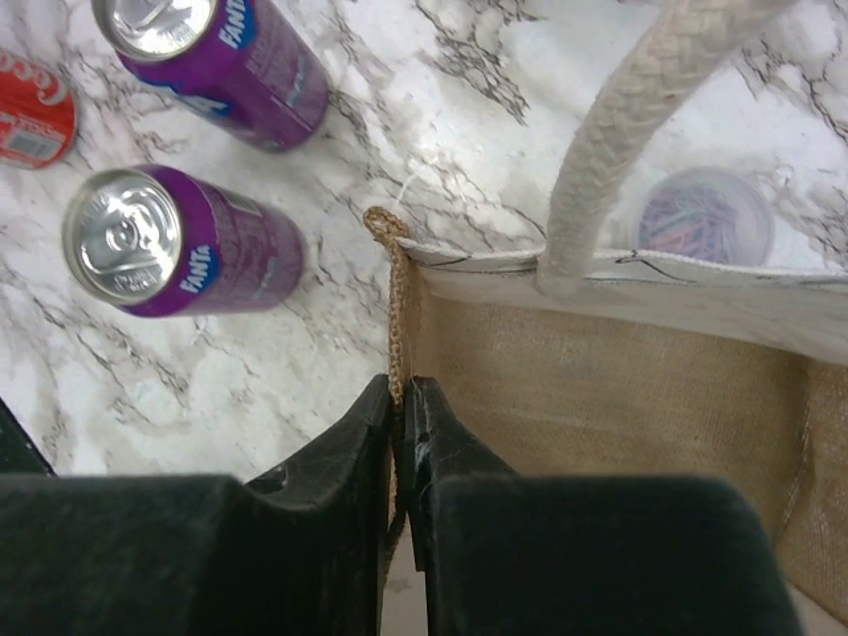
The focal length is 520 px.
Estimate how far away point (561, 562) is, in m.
0.031
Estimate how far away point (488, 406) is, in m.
0.281
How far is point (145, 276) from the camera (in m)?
0.206
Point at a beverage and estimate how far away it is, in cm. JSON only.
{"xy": [160, 241], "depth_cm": 20.4}
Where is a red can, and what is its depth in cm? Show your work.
Pixel: (36, 100)
Edge pixels: (38, 65), (38, 167)
Size in the image = 167 − 65 = 102 px
Actual size ≈ 5.9 cm
Depth = focal length × actual size ÷ size in the image = 520 × 5.9 ÷ 102 = 30.1 cm
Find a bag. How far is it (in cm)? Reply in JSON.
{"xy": [607, 361], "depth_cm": 27.0}
